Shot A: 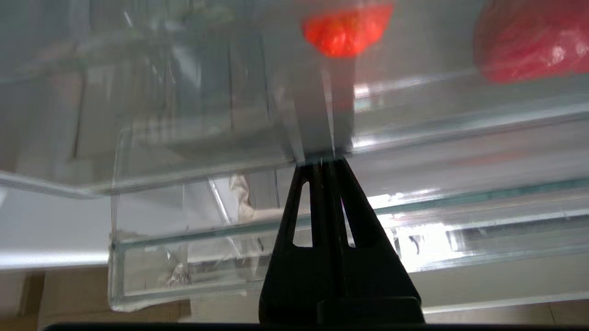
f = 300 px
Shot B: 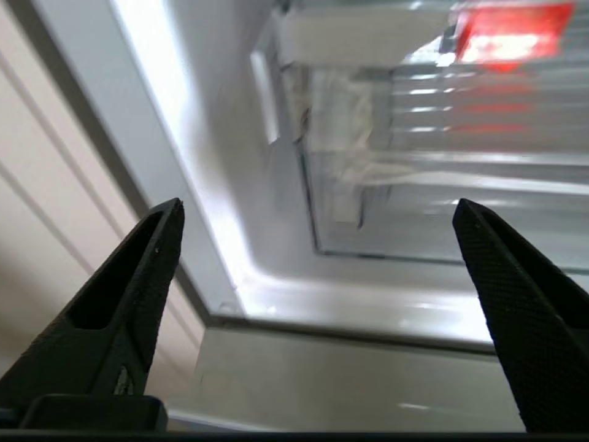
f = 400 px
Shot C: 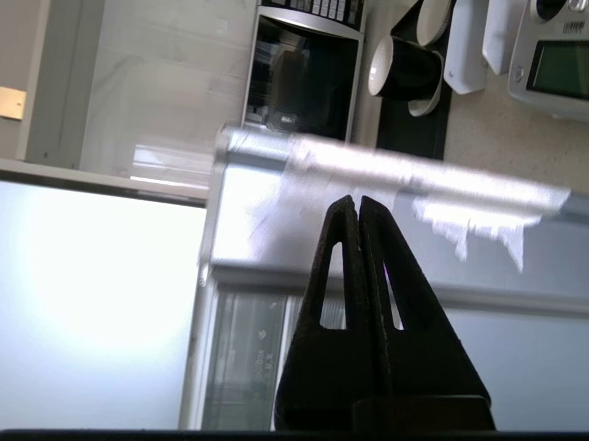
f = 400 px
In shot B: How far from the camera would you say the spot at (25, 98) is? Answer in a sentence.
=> It's about 195 mm away.
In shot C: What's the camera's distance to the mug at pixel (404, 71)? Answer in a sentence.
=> The camera is 611 mm from the mug at pixel (404, 71).
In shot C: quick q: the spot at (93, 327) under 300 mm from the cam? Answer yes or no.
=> no
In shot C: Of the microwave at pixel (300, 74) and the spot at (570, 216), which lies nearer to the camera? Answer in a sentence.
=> The spot at (570, 216) is closer.
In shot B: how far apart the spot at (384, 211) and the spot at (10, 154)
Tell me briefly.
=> Close to 229 mm.
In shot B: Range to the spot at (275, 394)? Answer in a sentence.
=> The camera is 250 mm from the spot at (275, 394).
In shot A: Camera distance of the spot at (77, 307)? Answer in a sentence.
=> I'd say 1160 mm.
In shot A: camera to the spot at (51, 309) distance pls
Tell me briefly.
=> Looks like 1182 mm.
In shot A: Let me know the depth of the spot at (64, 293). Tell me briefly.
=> About 1181 mm.
